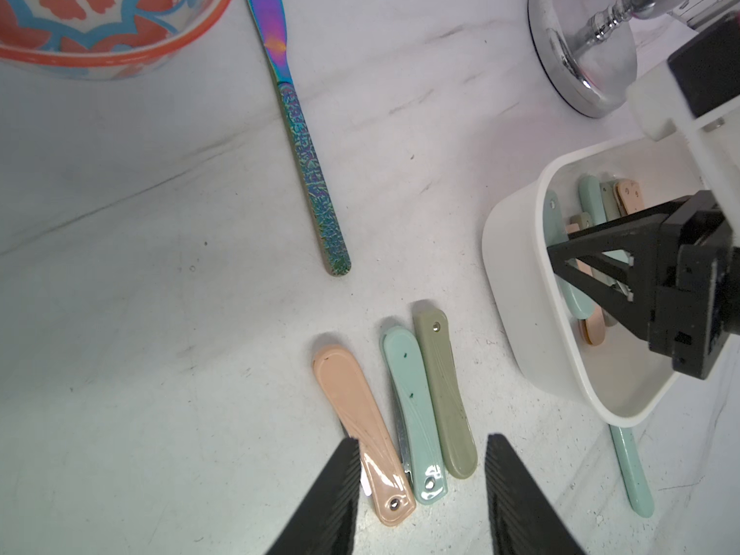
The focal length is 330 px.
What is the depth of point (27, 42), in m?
0.127
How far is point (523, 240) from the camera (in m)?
0.194
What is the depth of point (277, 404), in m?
0.165
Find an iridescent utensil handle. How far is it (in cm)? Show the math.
Location: (307, 162)
Endpoints: (281, 82), (342, 274)
Size in pixels = √((342 - 281)² + (274 - 82)²) = 201 px
Actual size ≈ 10.5 cm
Depth = focal length · actual size / size in pixels = 330 · 10.5 / 201 = 17.2 cm
